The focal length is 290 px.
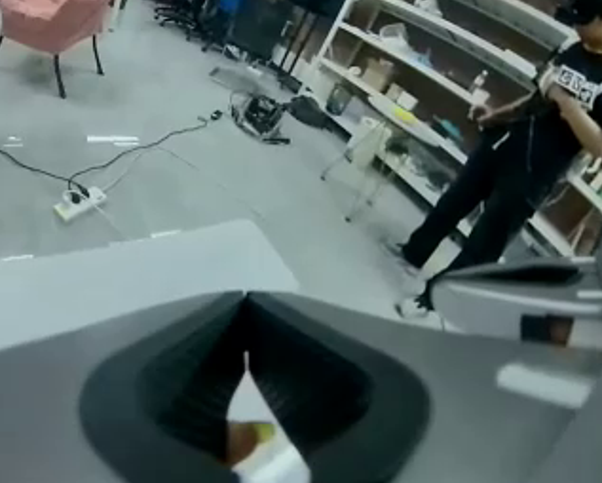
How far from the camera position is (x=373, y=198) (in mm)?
2154

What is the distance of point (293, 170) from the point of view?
1871mm

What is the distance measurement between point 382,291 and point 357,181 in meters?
1.03

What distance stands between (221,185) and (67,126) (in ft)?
2.78

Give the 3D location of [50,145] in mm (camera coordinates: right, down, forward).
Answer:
(-1089, -351, 906)

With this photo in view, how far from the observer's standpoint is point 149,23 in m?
2.57

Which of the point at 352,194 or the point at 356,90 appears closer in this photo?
the point at 352,194

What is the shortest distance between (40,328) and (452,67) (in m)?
3.30

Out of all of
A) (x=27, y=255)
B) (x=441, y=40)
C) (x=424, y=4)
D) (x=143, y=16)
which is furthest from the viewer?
(x=143, y=16)

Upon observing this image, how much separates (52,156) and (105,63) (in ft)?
3.99

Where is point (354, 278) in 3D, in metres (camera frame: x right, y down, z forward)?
(0.260, 0.185, 1.478)

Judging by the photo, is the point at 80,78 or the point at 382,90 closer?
the point at 80,78

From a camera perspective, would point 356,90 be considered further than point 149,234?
Yes

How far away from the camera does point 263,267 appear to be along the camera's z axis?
622 mm

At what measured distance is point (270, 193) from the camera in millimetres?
1571

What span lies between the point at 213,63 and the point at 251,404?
10.290 feet

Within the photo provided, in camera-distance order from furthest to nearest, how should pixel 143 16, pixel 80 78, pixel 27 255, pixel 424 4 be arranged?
pixel 143 16 > pixel 424 4 > pixel 80 78 > pixel 27 255

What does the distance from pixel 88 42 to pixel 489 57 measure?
3592 millimetres

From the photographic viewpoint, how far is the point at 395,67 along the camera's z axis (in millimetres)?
2287

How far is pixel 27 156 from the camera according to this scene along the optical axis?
0.81 meters

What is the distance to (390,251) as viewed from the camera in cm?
180.5

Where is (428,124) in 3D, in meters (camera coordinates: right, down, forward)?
(1.141, -0.942, 2.313)

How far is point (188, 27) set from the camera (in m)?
3.07
